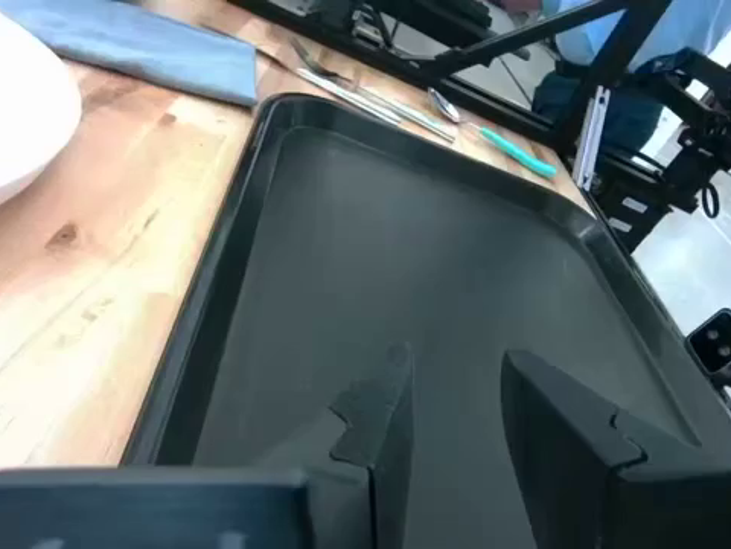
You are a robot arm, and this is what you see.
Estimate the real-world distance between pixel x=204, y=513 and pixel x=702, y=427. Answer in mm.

It comes to 385 mm.

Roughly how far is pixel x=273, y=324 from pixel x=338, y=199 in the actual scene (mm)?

~143 mm

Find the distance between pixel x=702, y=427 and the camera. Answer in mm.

319 mm from the camera.

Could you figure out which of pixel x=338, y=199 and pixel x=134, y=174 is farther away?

Farther: pixel x=338, y=199

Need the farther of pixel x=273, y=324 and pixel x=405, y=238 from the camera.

Pixel x=405, y=238 is further away.

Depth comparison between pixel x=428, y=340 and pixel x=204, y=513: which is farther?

Looks like pixel x=428, y=340.

